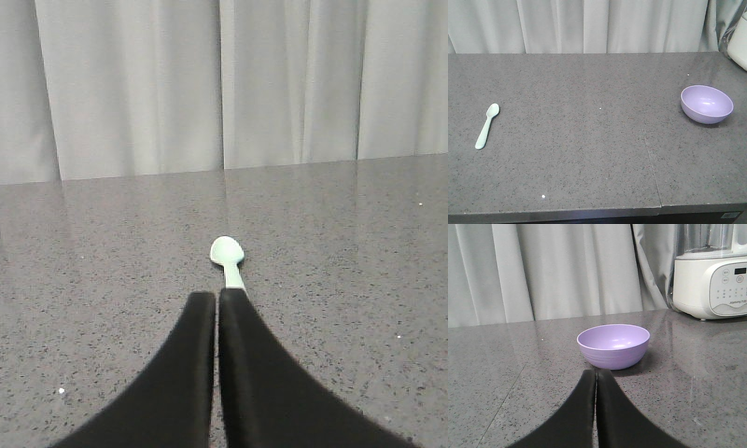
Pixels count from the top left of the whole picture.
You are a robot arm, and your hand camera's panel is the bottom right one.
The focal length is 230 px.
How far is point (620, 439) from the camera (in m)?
0.06
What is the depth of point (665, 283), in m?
0.80
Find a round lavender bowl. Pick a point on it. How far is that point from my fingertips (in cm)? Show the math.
Where the fingertips would meet: pixel (597, 385), depth ≈ 12.0 cm
Round lavender bowl: pixel (613, 345), depth ≈ 48.3 cm
Forward = object depth - fingertip depth = 48.3 - 12.0 = 36.3 cm
Right of the fingertips ≈ 3.4 cm
Down from the fingertips ≈ 0.6 cm
Distance = √(forward² + right² + down²) = √(36.3² + 3.4² + 0.6²) = 36.5 cm
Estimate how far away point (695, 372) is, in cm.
38.3
